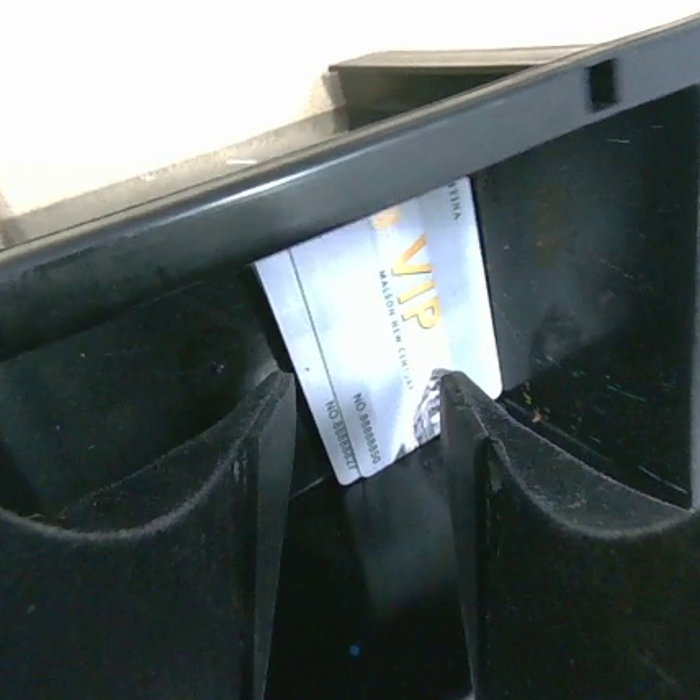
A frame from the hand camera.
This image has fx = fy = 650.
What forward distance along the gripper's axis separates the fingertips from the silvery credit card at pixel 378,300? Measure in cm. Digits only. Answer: 2.8
